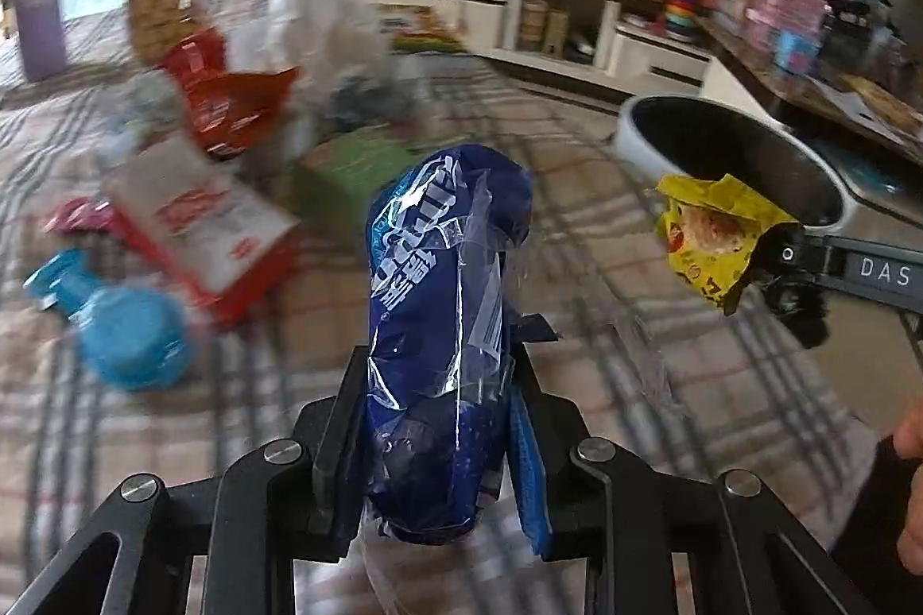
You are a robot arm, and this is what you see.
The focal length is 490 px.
How far off is the tall purple container at <44, 43> from whoever took this picture?
A. 55 centimeters
B. 37 centimeters
C. 82 centimeters
B. 37 centimeters
How far off is the blue plastic blister package at <447, 226> from whoever took this picture?
A. 21 centimeters
B. 3 centimeters
C. 5 centimeters
D. 11 centimeters
D. 11 centimeters
How wide does the hand have to open to take the blue plastic blister package at <447, 226>?
A. 3 centimeters
B. 1 centimeter
A. 3 centimeters
